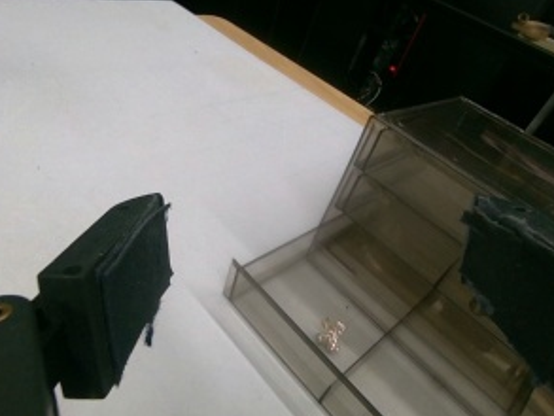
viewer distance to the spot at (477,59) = 155.9 cm
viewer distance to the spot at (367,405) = 17.3 cm
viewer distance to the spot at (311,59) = 154.2 cm
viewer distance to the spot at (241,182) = 31.7 cm
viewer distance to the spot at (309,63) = 155.5 cm
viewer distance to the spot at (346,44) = 149.7 cm
